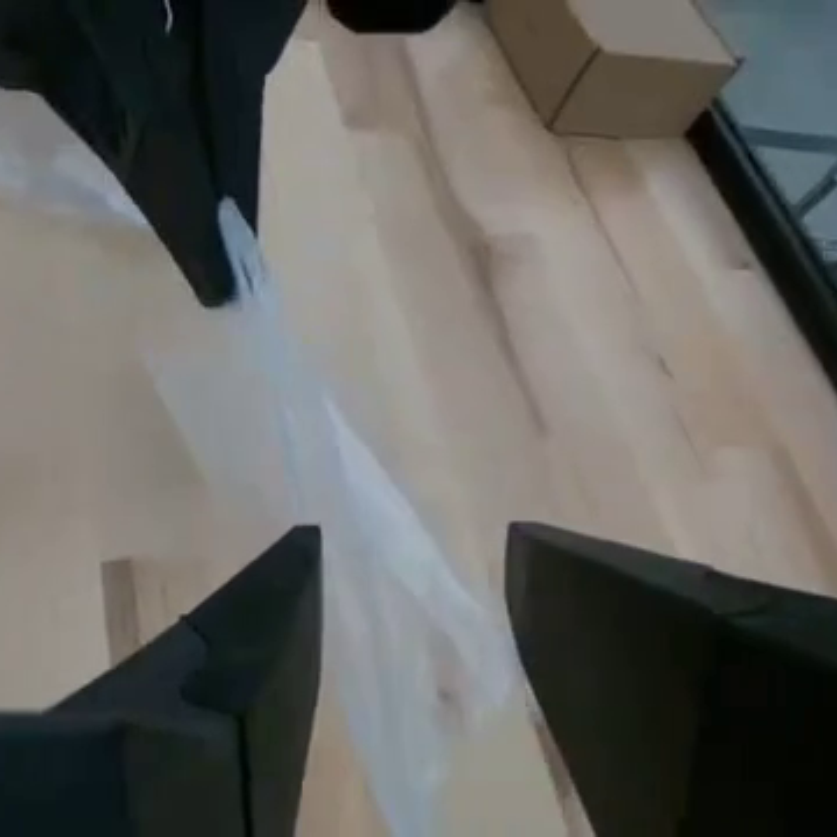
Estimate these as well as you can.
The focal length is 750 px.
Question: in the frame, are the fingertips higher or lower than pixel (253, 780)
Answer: higher

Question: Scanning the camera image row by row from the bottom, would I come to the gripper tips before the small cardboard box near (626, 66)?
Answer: yes

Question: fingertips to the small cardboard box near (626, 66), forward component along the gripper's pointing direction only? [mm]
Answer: 338 mm

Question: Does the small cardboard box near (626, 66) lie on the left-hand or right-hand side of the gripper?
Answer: right

